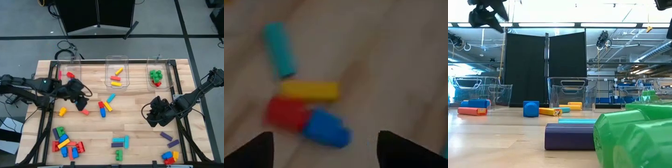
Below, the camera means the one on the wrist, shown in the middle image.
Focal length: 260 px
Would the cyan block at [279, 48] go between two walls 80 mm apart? yes
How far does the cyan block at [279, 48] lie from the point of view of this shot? 345 mm
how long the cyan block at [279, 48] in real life 80 mm
